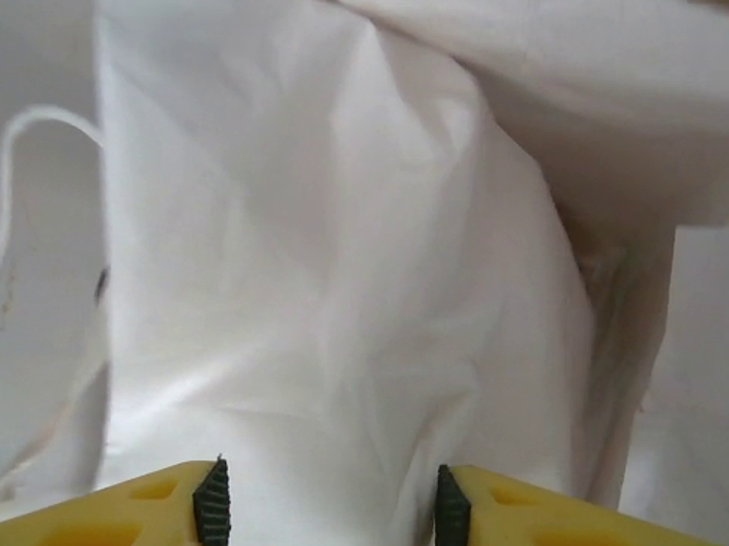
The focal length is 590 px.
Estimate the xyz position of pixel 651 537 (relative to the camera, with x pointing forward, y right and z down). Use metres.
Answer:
(0.069, 0.033, 0.030)

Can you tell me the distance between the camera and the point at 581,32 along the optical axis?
0.119m

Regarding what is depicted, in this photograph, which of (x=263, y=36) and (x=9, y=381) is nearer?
(x=263, y=36)

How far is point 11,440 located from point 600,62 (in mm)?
453

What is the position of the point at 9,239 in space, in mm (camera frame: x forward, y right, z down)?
(435, -274, -26)

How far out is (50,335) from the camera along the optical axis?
1.365 feet

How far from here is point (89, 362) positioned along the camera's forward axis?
1.315 ft

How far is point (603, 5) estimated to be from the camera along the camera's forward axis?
0.113m

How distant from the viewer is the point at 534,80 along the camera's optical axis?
135 millimetres

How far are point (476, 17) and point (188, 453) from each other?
4.30 inches

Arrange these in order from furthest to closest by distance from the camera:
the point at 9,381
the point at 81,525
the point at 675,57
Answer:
the point at 9,381 > the point at 675,57 > the point at 81,525

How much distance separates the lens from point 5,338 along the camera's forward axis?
1.390ft

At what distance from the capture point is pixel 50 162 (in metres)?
0.437

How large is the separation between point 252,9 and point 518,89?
6.4 cm

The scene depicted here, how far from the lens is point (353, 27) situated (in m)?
0.123

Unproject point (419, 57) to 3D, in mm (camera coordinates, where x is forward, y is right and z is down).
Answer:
(129, 12, -47)

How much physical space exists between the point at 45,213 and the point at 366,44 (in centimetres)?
39.2

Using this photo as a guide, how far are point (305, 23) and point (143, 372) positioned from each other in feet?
0.263

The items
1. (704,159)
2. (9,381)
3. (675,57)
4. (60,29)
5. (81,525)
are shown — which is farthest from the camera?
(60,29)

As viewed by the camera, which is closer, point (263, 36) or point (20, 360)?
point (263, 36)

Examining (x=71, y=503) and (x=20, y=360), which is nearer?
(x=71, y=503)

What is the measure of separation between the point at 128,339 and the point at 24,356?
36.6 cm

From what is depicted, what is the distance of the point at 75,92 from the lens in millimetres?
440
